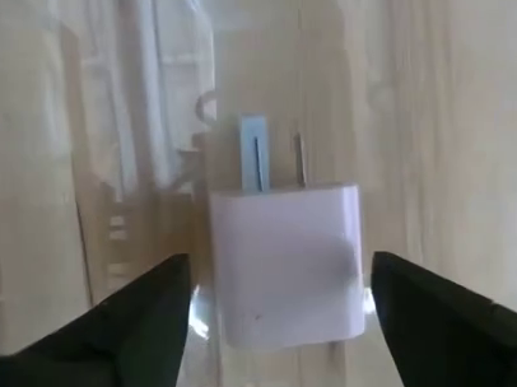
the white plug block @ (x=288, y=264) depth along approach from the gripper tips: 7mm
